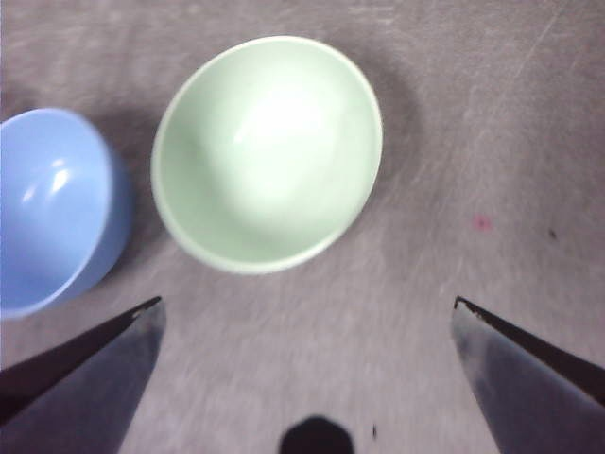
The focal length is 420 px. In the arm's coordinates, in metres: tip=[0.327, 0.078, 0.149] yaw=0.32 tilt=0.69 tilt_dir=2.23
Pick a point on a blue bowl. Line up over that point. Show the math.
Blue bowl: pixel (51, 209)
Where the gripper would land: (364, 326)
Offset right in the image ~ -0.241 m
Offset up in the image ~ 0.087 m
Image right, in the arm's axes = (cos(yaw), sin(yaw)) = (cos(0.32), sin(0.32)) = (0.949, 0.315)
Image up, in the arm's axes = (-sin(yaw), cos(yaw)) = (-0.315, 0.949)
Move = offset right * image right + offset up * image up = -0.241 * (0.949, 0.315) + 0.087 * (-0.315, 0.949) = (-0.256, 0.007) m
New position = tip + move = (0.327, 0.078) + (-0.256, 0.007) = (0.071, 0.085) m
Length of the move = sqrt((-0.256)**2 + 0.007**2) = 0.256 m
Lined up to begin with (within 0.02 m)? 0.256 >= 0.02, so no
